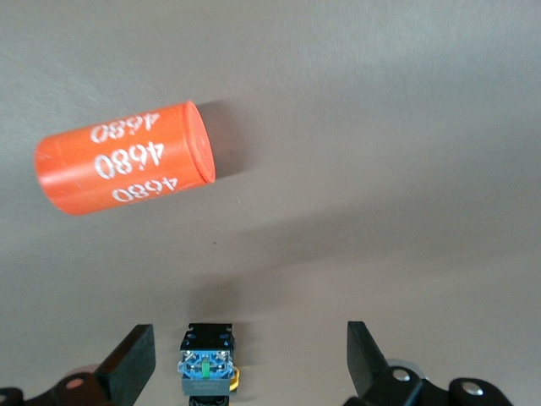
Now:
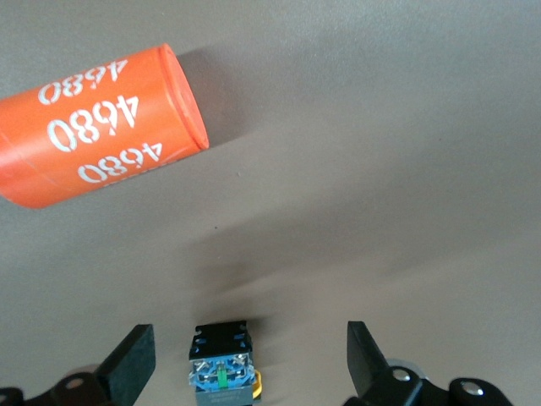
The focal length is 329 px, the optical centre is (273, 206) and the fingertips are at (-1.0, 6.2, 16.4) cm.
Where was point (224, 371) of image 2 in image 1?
[207, 364]
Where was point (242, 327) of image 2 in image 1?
[227, 329]
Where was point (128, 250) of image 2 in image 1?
[141, 254]
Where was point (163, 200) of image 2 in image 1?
[174, 217]
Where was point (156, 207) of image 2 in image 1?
[168, 222]
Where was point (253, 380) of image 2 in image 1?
[231, 374]
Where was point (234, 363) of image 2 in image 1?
[217, 358]
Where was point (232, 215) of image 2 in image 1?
[229, 234]
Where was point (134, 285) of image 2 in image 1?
[142, 283]
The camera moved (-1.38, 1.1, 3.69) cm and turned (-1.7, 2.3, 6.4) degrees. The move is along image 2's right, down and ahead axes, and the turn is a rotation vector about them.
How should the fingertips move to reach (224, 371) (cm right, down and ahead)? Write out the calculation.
In image 1: (207, 364)
Lens distortion: small
Without the rotation = (207, 364) rotated by (1.7, -2.3, -6.4) degrees = (212, 360)
Shift in x = 212 - 224 = -12 px
Pixels from centre = 212 - 273 = -61 px
Depth = (focal length * move right - pixels from centre * move ahead) / shift = (329 * (-1.38) - (-61) * 3.69) / (-12) = (-454.02 - (-225.09)) / (-12) = -228.93 / (-12) = 19.1 cm
Right of the camera = (x - centre x) * depth / focal length = (224 - 273) * 19.1 / 329 = -2.8 cm
Down from the camera = (y - centre y) * depth / focal length = (371 - 206) * 19.1 / 329 = 9.6 cm
From the fingertips = (right, down, depth) - fingertips = (-2.8, 9.6, 19.1) - (-1.0, 6.2, 16.4) = (-1.8, 3.4, 2.7) cm
Between the fingers? no
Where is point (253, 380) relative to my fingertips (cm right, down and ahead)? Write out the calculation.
In image 1: (231, 374)
Lens distortion: small
Without the rotation = (231, 374) rotated by (1.7, -2.3, -6.4) degrees = (237, 367)
Shift in x = 237 - 253 = -16 px
Pixels from centre = 237 - 273 = -36 px
Depth = (focal length * move right - pixels from centre * move ahead) / shift = (329 * (-1.38) - (-36) * 3.69) / (-16) = (-454.02 - (-132.84)) / (-16) = -321.18 / (-16) = 20.1 cm
Right of the camera = (x - centre x) * depth / focal length = (253 - 273) * 20.1 / 329 = -1.2 cm
Down from the camera = (y - centre y) * depth / focal length = (380 - 206) * 20.1 / 329 = 10.6 cm
From the fingertips = (right, down, depth) - fingertips = (-1.2, 10.6, 20.1) - (-1.0, 6.2, 16.4) = (-0.2, 4.4, 3.7) cm
Between the fingers? no
